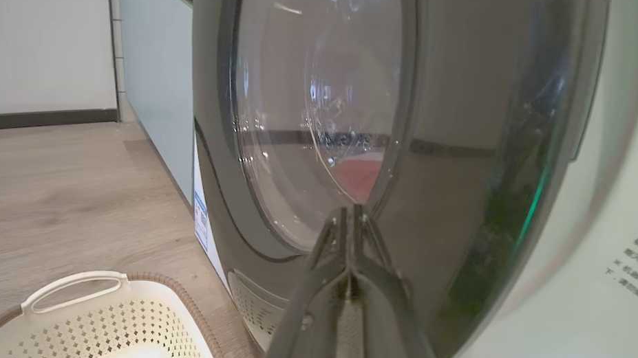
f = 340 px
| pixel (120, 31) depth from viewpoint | 1000 mm. |
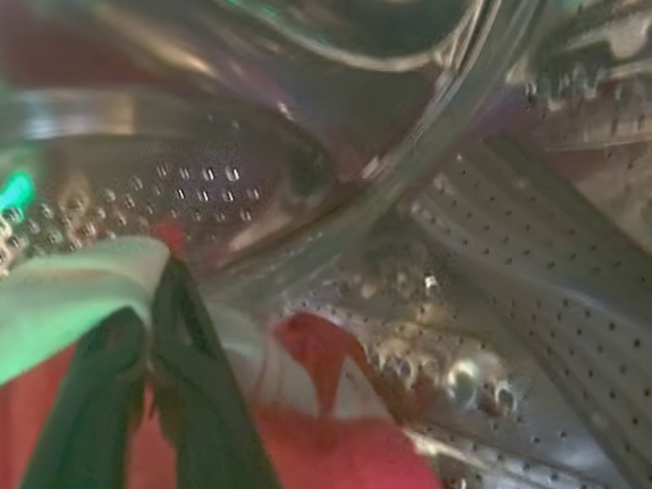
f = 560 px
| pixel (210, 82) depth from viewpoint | 268 mm. |
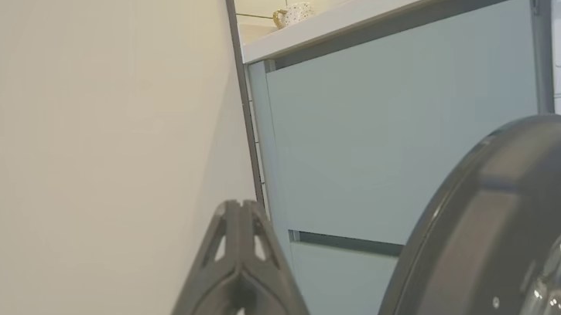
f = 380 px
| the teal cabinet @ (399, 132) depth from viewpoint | 674 mm. |
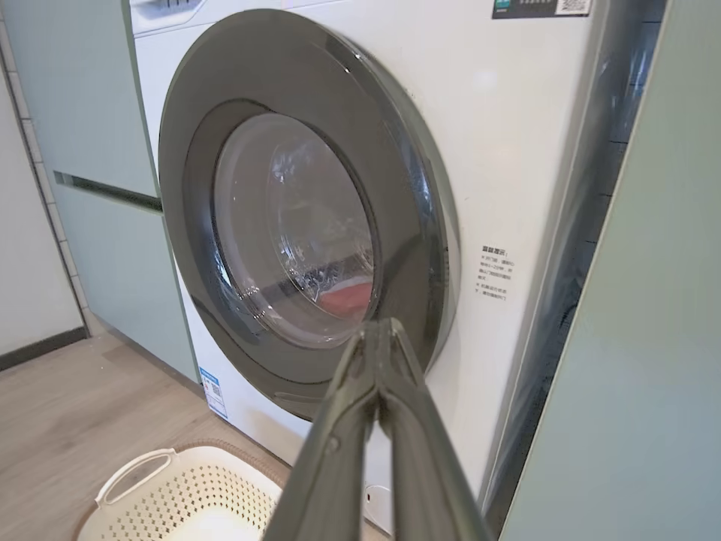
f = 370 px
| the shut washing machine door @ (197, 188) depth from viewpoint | 557 mm. |
